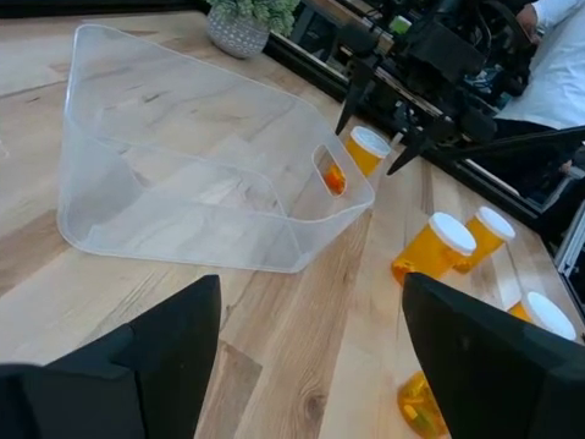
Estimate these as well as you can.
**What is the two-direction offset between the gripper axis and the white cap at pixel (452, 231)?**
Move the gripper 137 millimetres right and 68 millimetres down.

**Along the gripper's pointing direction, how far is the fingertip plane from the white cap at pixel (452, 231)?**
219 millimetres in the pointing direction.

